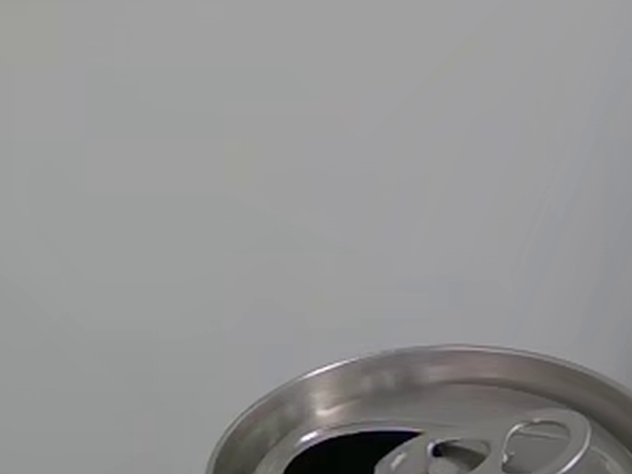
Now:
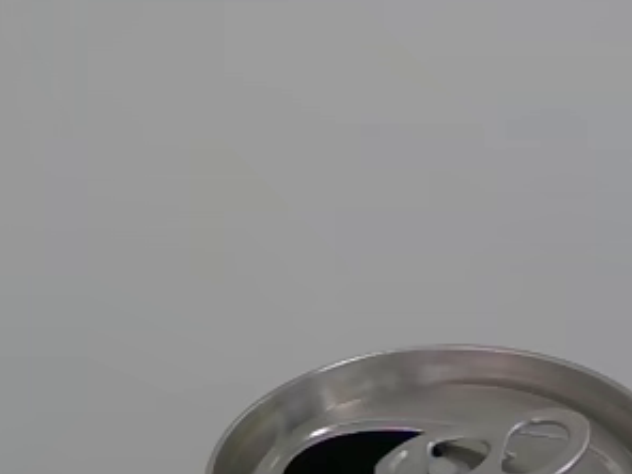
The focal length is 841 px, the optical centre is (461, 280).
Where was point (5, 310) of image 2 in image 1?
[195, 324]
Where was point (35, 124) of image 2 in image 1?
[216, 240]
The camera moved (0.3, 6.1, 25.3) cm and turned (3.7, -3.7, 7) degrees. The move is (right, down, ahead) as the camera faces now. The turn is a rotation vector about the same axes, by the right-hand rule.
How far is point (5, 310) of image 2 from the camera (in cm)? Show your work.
Match in image 1: (195, 324)
Lens distortion: small
With the camera's turn undone = (195, 324) rotated by (-3.7, 3.7, -7) degrees = (262, 406)
Shift in x = 262 - 5 = 257 px
Pixels from centre = 262 - 461 = -199 px
Depth = (focal length * move right - pixels from centre * move ahead) / shift = (841 * 0.3 - (-199) * 25.3) / 257 = (252.3 - (-5034.7)) / 257 = 5287 / 257 = 20.6 cm
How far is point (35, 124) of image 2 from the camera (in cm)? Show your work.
Match in image 1: (216, 240)
Lens distortion: small
With the camera's turn undone = (216, 240) rotated by (-3.7, 3.7, -7) degrees = (274, 321)
Shift in x = 274 - 35 = 239 px
Pixels from centre = 274 - 461 = -187 px
Depth = (focal length * move right - pixels from centre * move ahead) / shift = (841 * 0.3 - (-187) * 25.3) / 239 = (252.3 - (-4731.1)) / 239 = 4983.4 / 239 = 20.9 cm
